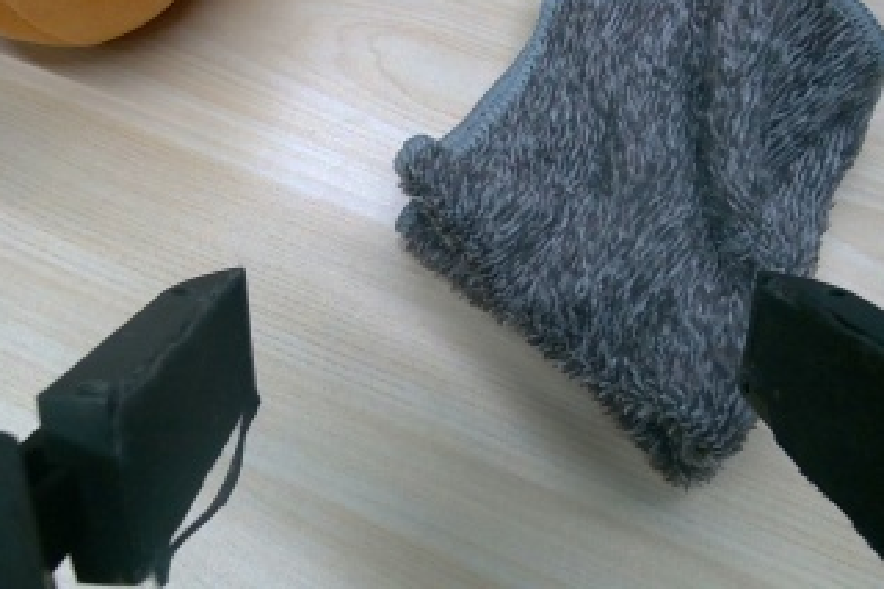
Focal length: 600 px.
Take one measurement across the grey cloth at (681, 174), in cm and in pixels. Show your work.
True size ≈ 11.4 cm
Edges: (522, 53), (810, 272)
Apparent size = sqrt((810 - 522)^2 + (272 - 53)^2) = 362 px
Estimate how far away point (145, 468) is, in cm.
6.6
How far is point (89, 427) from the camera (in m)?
0.061
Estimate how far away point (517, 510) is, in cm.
16.1
